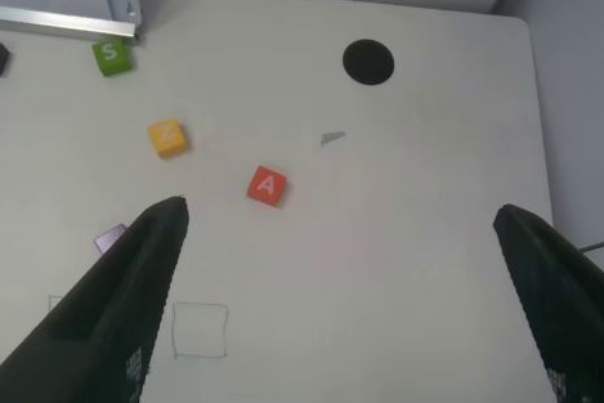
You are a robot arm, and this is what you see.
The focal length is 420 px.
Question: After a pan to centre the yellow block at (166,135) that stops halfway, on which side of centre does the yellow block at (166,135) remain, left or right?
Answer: left

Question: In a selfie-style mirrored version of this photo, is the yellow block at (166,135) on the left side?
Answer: no

